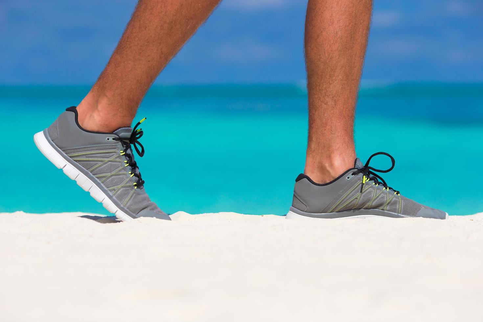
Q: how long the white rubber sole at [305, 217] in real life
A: about 0.30 m
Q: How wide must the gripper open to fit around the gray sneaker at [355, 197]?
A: about 0.10 m
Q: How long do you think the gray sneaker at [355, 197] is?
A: about 0.28 m
